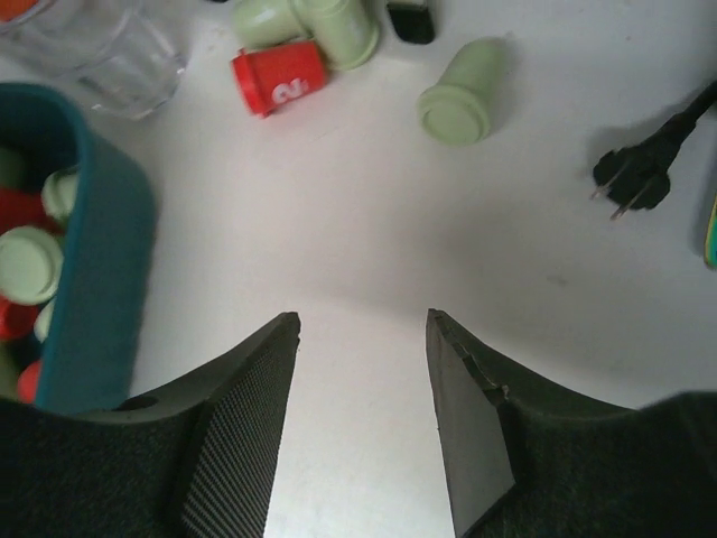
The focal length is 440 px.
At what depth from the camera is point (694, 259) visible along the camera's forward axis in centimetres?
19.4

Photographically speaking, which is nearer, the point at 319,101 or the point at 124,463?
the point at 124,463

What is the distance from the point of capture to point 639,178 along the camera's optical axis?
0.607 ft

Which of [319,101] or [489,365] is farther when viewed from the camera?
[319,101]

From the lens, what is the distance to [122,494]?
0.167 ft

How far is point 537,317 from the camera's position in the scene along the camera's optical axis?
203mm

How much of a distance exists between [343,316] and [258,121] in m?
0.12

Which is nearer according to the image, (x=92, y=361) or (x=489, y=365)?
(x=489, y=365)

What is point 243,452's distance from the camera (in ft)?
0.29

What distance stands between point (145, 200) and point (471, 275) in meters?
0.18

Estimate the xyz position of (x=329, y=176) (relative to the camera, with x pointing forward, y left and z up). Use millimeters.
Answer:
(236, 17, 51)

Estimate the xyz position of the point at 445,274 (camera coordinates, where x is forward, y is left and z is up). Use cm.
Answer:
(21.5, -4.1, -0.1)

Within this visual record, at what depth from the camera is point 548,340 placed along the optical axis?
20.0cm

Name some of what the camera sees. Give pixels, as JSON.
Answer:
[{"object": "clear glass", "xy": [106, 55]}]

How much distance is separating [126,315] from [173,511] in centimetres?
19.9

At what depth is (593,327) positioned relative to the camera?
19.7 cm

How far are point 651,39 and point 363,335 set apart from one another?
20.2 centimetres

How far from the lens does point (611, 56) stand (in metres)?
0.22
